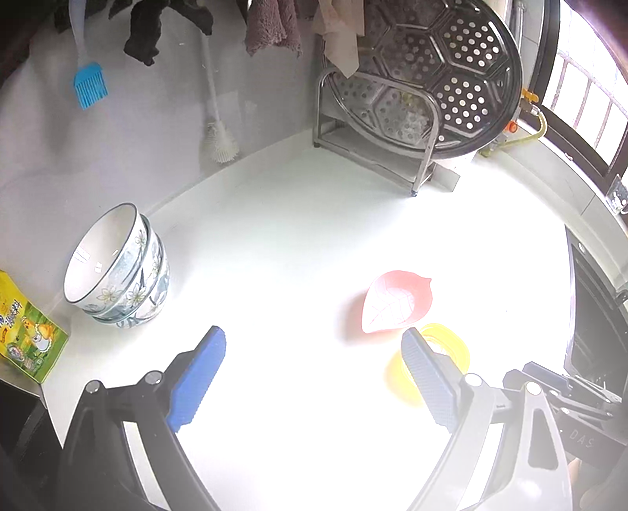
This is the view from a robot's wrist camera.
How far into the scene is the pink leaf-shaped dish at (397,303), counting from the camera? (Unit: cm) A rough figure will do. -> 24
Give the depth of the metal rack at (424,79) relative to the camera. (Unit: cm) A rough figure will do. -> 23
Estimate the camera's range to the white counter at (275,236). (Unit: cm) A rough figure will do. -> 30
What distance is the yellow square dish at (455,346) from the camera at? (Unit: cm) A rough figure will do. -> 21
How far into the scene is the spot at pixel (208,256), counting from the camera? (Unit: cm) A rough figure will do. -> 28
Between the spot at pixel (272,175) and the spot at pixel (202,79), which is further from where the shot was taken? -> spot at pixel (272,175)
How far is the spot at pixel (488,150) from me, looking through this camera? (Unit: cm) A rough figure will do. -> 46
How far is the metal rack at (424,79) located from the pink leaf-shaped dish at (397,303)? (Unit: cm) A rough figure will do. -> 30
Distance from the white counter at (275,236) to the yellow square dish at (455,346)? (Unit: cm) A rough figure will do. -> 25
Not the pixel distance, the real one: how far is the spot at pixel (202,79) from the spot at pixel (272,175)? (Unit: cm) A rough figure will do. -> 20
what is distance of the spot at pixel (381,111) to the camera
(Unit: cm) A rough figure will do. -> 31
